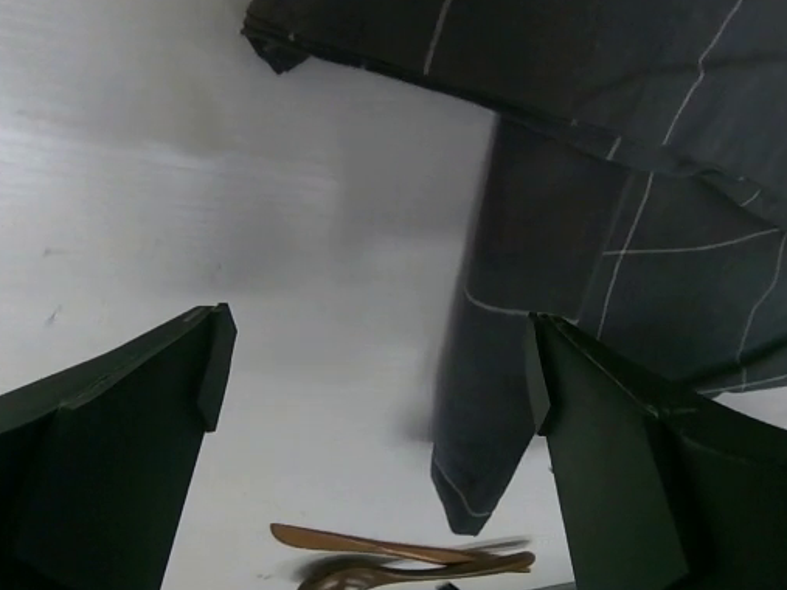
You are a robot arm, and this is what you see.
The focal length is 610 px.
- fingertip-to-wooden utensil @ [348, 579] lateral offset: left 2.2 cm
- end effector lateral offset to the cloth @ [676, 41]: right 9.0 cm
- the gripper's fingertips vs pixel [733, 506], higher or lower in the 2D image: higher
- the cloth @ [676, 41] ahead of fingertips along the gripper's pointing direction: 8.7 cm
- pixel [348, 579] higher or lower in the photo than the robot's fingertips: lower
